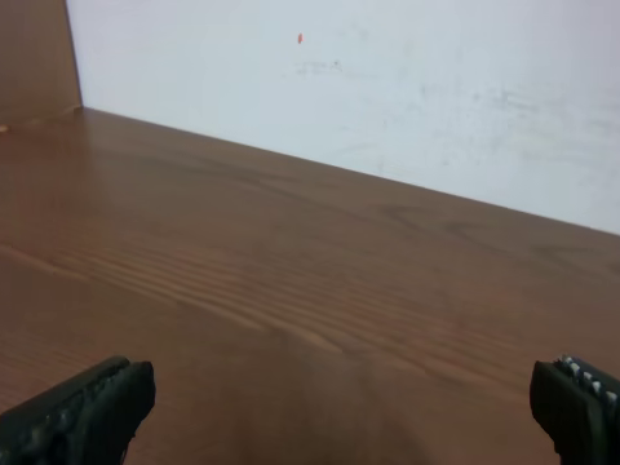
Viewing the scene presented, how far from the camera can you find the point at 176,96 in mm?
658

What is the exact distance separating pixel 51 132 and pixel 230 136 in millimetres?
243

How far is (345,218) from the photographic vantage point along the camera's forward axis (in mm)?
507

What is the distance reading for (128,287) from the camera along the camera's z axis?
1.202 ft

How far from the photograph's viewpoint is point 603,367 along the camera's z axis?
34.2 cm

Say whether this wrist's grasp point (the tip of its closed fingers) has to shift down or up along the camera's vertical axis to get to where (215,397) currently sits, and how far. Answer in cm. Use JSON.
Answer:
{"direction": "down", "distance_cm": 7.6}

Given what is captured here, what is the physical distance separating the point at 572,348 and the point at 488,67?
1.147 feet

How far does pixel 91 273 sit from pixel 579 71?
0.58 metres

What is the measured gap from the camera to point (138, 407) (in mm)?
96

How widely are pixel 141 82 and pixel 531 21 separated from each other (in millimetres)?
553

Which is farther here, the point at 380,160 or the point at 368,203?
the point at 380,160

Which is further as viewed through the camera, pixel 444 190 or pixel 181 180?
pixel 444 190

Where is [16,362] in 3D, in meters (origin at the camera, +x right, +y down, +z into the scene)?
(-0.194, 0.086, 0.294)

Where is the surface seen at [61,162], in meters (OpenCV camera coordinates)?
(-0.305, -0.087, 0.542)

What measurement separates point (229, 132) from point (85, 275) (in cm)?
35.2

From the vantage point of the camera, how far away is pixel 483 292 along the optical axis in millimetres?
414

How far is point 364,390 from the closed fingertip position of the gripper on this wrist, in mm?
223

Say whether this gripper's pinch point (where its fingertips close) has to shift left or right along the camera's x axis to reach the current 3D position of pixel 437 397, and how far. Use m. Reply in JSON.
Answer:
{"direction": "right", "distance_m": 0.086}

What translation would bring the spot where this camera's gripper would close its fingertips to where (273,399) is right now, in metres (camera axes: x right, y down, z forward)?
(-0.032, 0.080, 0.193)

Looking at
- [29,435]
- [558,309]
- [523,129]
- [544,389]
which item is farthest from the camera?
[523,129]

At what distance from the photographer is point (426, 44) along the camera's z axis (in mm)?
521

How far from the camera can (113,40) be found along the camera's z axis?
644 millimetres

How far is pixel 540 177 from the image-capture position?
1.827 feet

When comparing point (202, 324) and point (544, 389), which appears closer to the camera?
point (544, 389)

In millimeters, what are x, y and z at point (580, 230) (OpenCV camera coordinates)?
(380, -3, 557)

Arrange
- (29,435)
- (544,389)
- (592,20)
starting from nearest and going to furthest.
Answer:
(29,435)
(544,389)
(592,20)

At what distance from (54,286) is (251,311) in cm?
16.0
